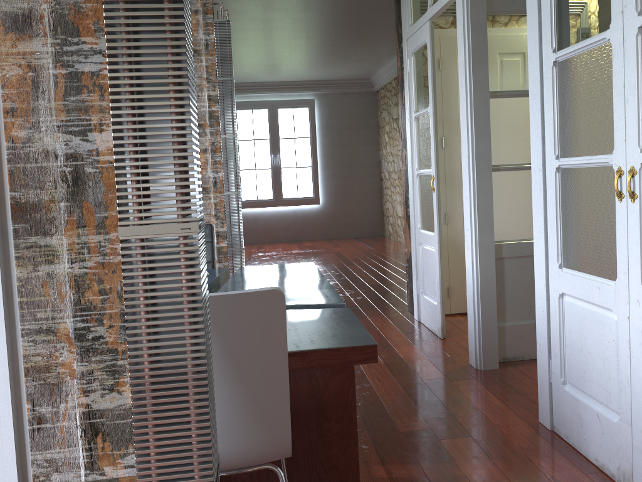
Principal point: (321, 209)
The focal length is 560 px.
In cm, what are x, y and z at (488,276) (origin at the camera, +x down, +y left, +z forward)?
(38, -97, 320)

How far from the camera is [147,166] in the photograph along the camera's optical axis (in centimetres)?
86

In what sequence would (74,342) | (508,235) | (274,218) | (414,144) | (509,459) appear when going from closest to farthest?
(74,342) < (509,459) < (508,235) < (414,144) < (274,218)

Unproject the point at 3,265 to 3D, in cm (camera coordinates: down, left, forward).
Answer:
(8, 47, 82)

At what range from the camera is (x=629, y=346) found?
1.89 meters

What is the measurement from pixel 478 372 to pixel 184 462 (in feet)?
8.76

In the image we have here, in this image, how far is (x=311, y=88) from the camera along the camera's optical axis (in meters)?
10.4

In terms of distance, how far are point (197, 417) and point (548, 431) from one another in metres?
2.10

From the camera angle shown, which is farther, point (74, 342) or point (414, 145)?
point (414, 145)

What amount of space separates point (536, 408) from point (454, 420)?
424mm

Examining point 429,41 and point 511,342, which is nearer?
point 511,342

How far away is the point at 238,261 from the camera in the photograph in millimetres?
3919

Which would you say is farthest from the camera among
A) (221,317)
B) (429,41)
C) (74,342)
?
(429,41)

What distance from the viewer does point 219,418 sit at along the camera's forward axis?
4.15 feet

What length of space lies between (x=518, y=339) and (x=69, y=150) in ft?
10.2

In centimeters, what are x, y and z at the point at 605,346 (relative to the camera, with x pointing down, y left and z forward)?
(50, -105, 204)

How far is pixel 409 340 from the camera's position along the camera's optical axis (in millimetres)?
3874

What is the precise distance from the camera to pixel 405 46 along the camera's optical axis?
428cm

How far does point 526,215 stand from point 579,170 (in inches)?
47.8

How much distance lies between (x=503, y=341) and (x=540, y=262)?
1067 millimetres

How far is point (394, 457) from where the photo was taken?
7.47 feet

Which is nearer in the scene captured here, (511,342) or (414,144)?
(511,342)

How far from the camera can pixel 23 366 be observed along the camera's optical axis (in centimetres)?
82
